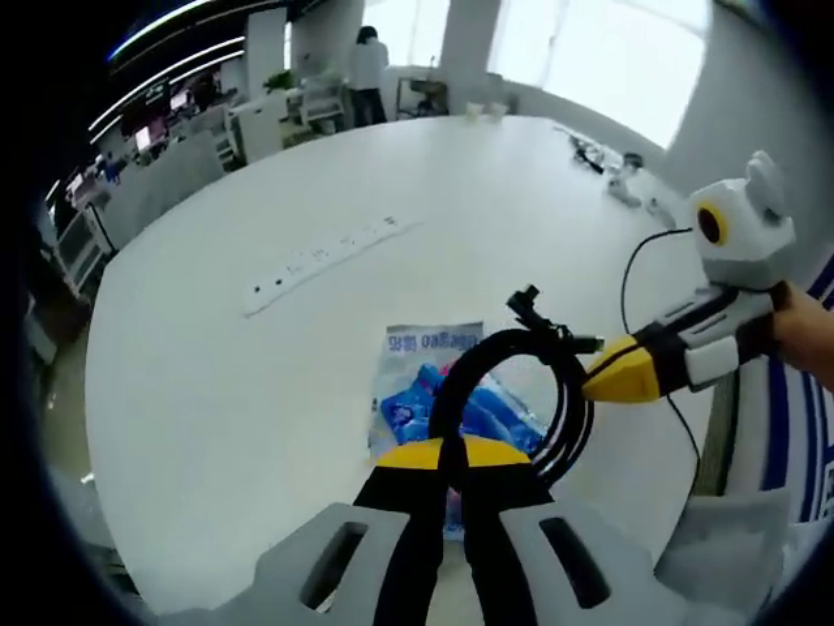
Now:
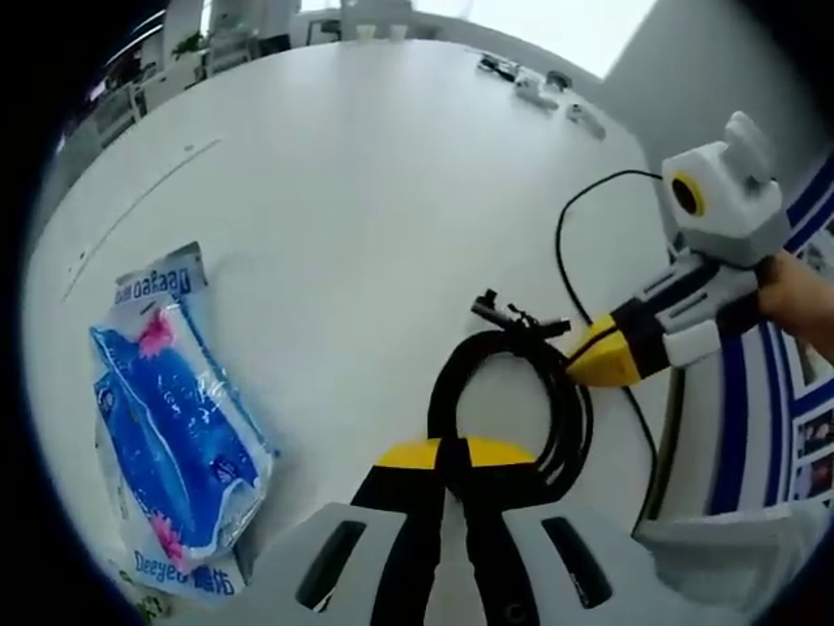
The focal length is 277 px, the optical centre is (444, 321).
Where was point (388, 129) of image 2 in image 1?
[547, 245]
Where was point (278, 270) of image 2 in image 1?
hidden
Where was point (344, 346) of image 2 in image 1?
hidden
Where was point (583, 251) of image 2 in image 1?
hidden
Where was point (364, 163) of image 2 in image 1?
[544, 276]
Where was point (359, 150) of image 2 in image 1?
[537, 264]
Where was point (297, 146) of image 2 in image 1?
[496, 252]
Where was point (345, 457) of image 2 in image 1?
hidden
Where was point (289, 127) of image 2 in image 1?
[479, 229]
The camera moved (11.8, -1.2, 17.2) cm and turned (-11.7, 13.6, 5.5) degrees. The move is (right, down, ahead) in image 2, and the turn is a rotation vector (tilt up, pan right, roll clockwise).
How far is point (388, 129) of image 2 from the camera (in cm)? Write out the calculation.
In image 1: (547, 245)
Lens distortion: too large to triangulate
Depth by eye ≈ 25.5 cm
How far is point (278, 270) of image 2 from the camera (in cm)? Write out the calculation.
In image 1: hidden, so can't triangulate
Depth by eye ≈ 15.2 cm
